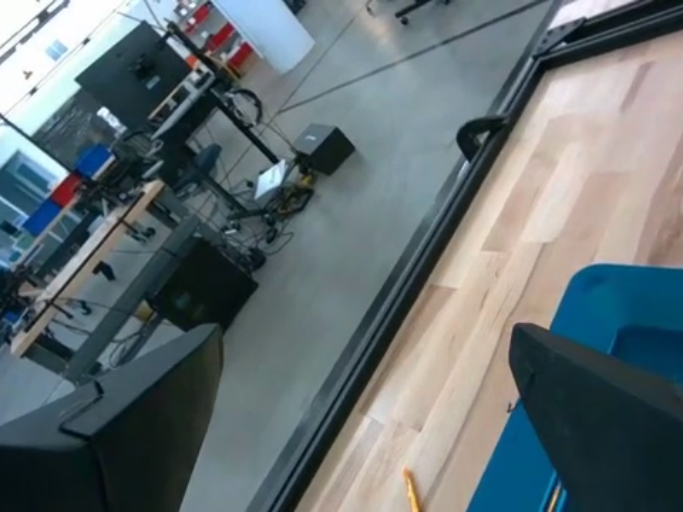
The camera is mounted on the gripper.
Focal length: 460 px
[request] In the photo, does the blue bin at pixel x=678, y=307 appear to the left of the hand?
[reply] no
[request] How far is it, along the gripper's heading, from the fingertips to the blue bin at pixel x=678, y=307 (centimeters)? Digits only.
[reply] 19.8
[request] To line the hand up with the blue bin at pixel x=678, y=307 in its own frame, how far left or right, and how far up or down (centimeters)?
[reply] 24.0 right, 8.7 down
